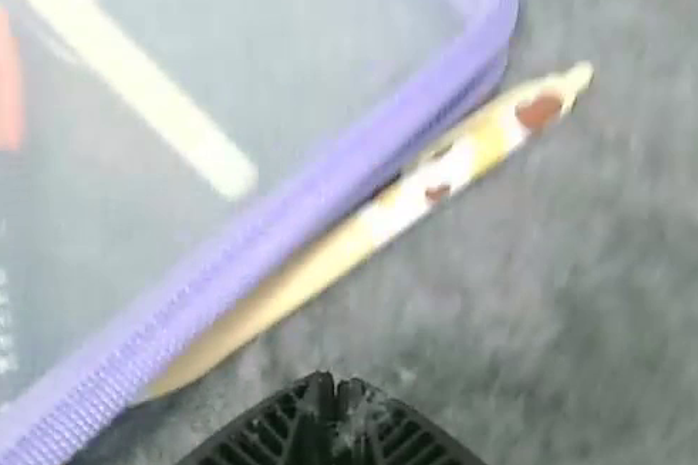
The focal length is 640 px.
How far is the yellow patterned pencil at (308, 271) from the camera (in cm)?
17.4
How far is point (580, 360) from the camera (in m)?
0.168
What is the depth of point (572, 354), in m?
0.168
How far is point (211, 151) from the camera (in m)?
0.163
